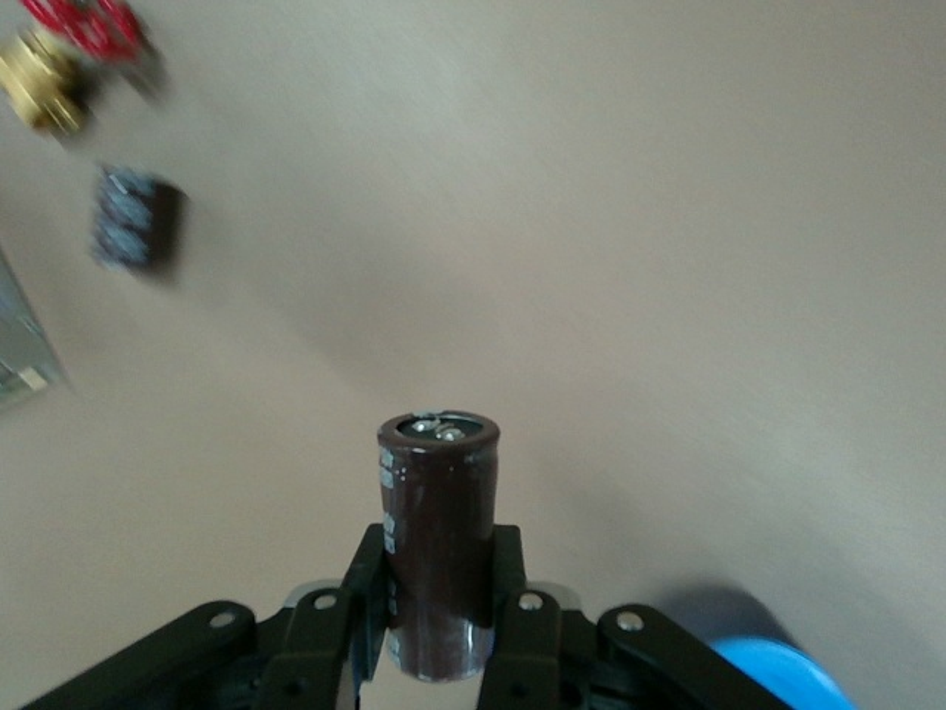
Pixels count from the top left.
Operator: Actual length of the dark brown cylindrical capacitor at column 438, row 454, please.
A) 0.07m
B) 0.03m
Robot: A
Operator: Tell me if the dark brown cylindrical capacitor at column 438, row 454 would slide into a 0.01m opening without touching the sides.
A) No
B) Yes
Robot: A
Operator: What's the camera's distance to the dark brown cylindrical capacitor at column 438, row 454?
A) 0.13m
B) 0.06m
C) 0.03m
D) 0.25m
Robot: A
